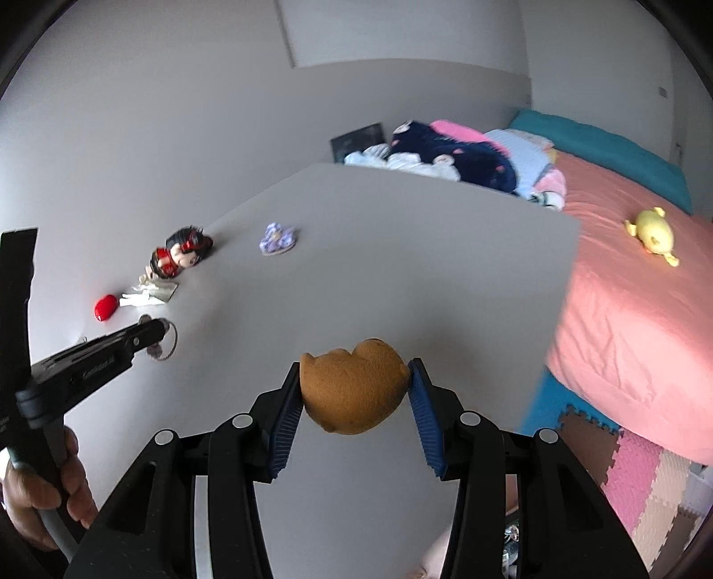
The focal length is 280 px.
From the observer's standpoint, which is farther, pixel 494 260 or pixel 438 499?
pixel 494 260

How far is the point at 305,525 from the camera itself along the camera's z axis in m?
0.11

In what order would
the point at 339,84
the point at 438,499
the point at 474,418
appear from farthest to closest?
1. the point at 339,84
2. the point at 438,499
3. the point at 474,418

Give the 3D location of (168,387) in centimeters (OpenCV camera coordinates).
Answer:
(-16.6, 7.6, 19.2)

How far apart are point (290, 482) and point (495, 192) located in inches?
15.00

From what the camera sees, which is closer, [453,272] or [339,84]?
[453,272]

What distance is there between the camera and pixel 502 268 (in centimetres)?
21.6

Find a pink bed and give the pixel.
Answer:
(624, 338)

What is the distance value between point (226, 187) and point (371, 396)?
1.478 ft

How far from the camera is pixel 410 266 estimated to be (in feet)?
0.79

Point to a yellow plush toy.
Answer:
(653,235)

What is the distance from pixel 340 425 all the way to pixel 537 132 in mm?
1855

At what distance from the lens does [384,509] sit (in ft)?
0.37

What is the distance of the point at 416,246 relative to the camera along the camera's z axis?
0.840 ft

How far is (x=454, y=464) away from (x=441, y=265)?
193 mm

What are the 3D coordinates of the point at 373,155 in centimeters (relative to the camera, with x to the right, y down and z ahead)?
(3.8, -33.5, 56.2)

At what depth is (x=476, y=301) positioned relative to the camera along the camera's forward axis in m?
0.20

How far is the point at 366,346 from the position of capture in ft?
0.38

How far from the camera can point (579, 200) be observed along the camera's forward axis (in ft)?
2.41
